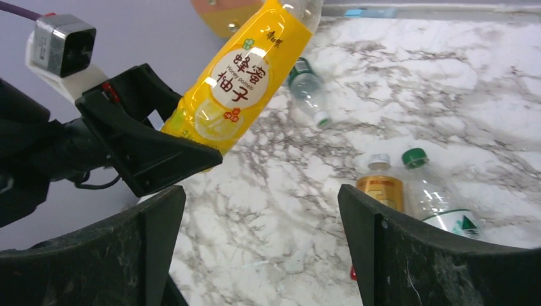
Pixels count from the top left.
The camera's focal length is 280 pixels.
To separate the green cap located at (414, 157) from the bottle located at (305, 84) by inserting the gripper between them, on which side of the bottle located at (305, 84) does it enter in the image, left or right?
right
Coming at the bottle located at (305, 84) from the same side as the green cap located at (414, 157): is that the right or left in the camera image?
right
